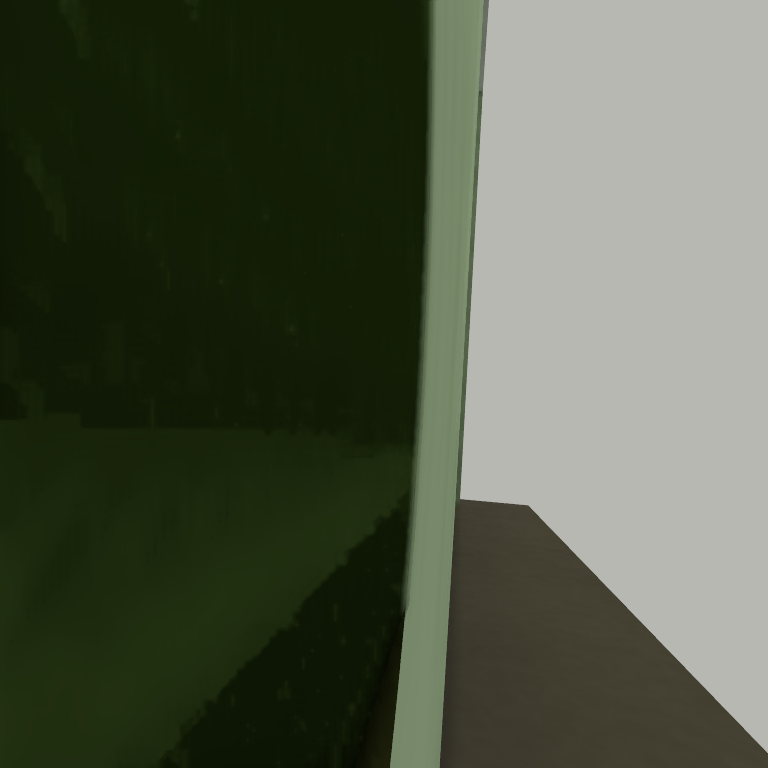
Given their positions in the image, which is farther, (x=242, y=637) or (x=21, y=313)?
(x=242, y=637)

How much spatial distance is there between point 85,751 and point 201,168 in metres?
0.231

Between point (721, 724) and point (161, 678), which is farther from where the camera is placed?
point (721, 724)

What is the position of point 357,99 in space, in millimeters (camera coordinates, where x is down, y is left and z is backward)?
(-290, 27, -503)

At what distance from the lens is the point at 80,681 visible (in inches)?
6.56

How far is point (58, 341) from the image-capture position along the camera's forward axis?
150mm

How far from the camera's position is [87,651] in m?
0.169

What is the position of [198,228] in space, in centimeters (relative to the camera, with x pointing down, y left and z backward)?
(-7.0, 8.4, -22.3)

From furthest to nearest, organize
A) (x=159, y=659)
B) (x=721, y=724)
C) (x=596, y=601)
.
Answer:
1. (x=596, y=601)
2. (x=721, y=724)
3. (x=159, y=659)

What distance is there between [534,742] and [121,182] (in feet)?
3.142

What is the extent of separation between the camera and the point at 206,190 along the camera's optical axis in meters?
0.228

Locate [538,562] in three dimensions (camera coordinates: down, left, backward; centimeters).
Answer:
(71.0, -61.4, -196.1)

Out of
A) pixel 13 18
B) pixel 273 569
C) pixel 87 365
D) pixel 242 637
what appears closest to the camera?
pixel 13 18

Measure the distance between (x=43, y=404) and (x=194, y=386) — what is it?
0.272 feet

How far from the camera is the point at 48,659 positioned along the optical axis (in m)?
0.153

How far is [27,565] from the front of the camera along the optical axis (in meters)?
0.143

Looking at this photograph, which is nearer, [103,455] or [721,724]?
[103,455]

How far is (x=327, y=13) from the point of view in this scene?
1.280ft

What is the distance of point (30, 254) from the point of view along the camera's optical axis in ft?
0.454

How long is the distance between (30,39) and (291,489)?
0.959 ft

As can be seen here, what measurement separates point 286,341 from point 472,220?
3.464 meters

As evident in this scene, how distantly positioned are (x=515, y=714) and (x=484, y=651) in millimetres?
247

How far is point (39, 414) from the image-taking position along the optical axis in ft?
0.474
